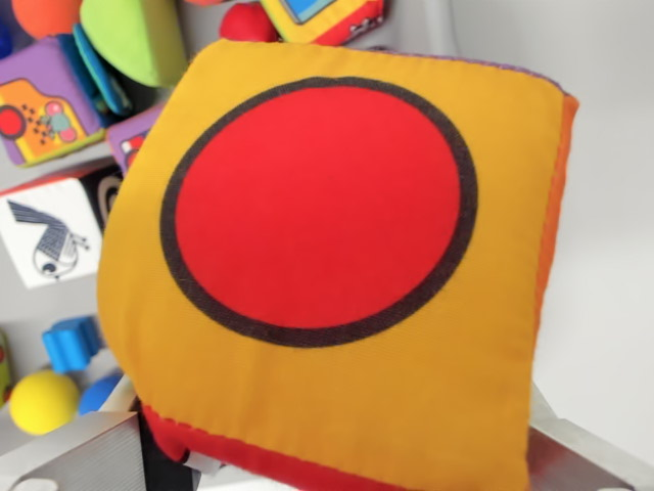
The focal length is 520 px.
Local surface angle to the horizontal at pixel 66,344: 1°
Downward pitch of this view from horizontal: 72°
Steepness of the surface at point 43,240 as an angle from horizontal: 1°
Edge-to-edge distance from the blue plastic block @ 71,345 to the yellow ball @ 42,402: 1.0 cm
